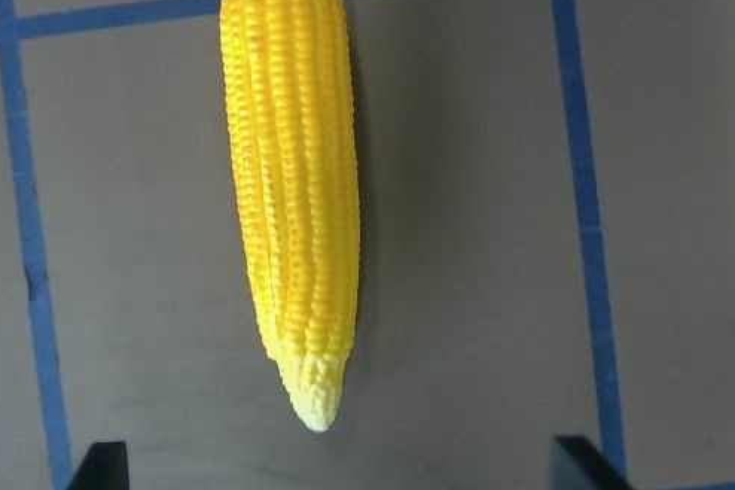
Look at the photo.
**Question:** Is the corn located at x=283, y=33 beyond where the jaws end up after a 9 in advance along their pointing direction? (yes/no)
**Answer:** No.

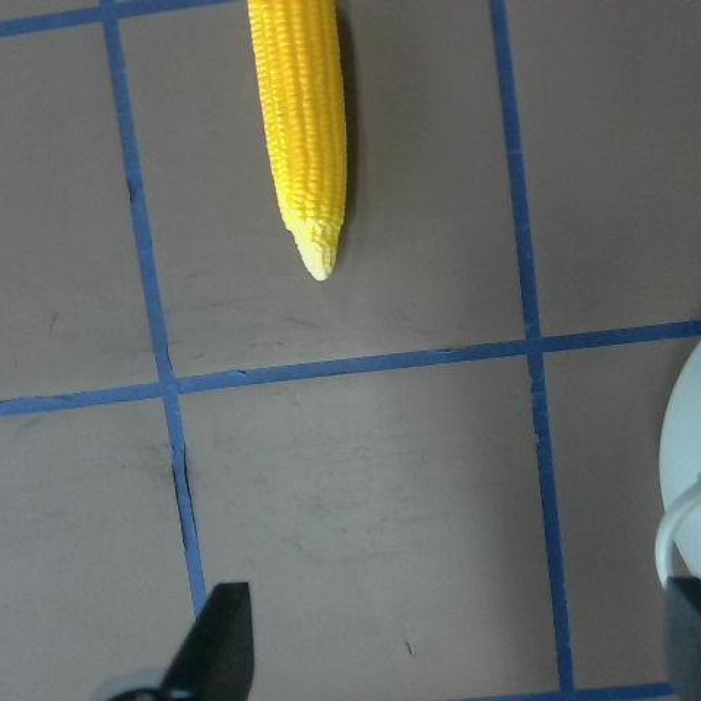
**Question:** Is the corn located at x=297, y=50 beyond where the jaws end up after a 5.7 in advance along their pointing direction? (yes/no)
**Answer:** Yes.

